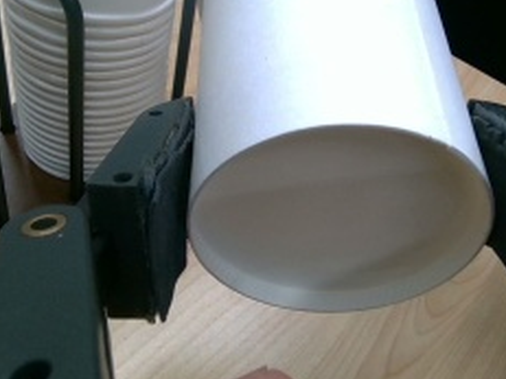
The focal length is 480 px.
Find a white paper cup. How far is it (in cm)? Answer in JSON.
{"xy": [342, 196], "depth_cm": 8.7}
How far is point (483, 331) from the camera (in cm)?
25.3
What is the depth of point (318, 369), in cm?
21.7
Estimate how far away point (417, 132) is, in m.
0.07
